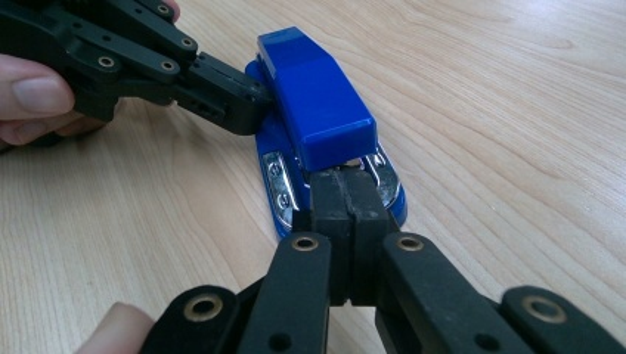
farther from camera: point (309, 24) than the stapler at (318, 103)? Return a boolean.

true

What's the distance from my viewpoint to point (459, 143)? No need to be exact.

Estimated at 0.16 m.

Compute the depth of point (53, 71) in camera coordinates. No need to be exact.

Its depth is about 0.12 m.

